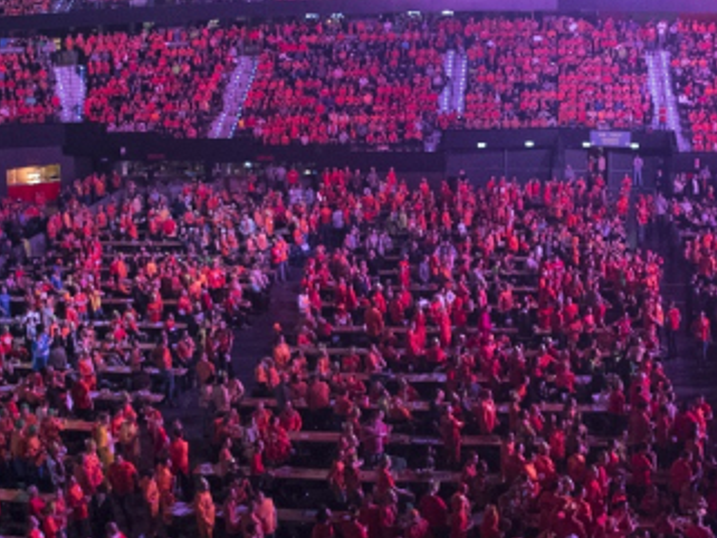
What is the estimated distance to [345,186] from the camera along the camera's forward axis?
29.5 metres

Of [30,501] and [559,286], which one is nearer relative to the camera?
[30,501]

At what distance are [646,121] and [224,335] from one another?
20.3 meters

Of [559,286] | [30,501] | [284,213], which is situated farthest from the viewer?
[284,213]

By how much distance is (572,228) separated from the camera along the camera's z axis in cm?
2508

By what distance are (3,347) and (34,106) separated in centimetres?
2055

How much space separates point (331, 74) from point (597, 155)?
373 inches

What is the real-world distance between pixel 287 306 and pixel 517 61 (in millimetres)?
18366

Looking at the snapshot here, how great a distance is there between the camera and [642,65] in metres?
38.0

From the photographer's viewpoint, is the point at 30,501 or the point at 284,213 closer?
the point at 30,501

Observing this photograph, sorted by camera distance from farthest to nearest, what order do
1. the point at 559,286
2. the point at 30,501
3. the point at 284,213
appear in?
the point at 284,213 > the point at 559,286 > the point at 30,501

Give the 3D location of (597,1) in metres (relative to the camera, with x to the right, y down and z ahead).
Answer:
(8.60, -9.54, 41.01)

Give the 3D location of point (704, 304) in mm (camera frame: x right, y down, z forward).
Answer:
(6313, 635, 20841)

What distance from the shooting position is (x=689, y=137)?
3447cm

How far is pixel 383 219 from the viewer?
87.7 feet

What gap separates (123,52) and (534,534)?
31811mm

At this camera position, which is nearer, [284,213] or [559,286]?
[559,286]

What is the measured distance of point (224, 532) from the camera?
1383 centimetres

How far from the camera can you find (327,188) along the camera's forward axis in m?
28.9

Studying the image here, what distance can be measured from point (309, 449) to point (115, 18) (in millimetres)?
29743

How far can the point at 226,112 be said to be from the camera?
37831mm

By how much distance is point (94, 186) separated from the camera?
32449mm

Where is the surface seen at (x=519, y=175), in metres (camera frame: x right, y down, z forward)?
(4.87, -2.80, 34.59)
